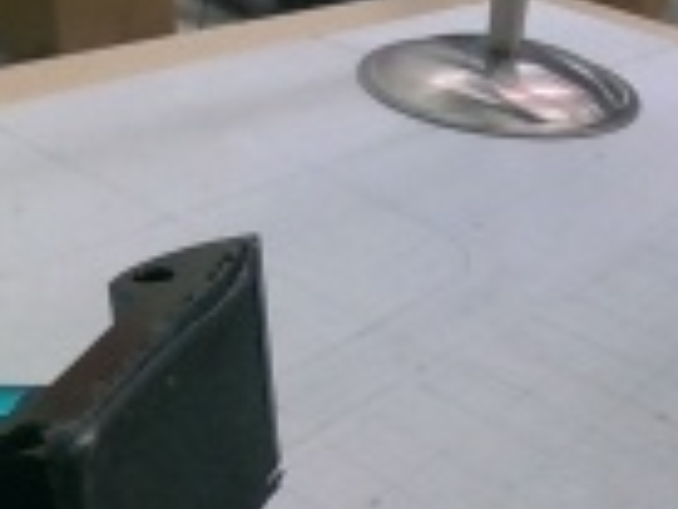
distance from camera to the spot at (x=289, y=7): 261.4 centimetres.
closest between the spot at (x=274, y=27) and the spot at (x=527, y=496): The spot at (x=527, y=496).
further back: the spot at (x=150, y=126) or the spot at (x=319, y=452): The spot at (x=150, y=126).
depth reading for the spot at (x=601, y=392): 32.0 centimetres.
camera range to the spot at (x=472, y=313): 35.8 centimetres.
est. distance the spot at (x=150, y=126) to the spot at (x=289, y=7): 219.3 centimetres.
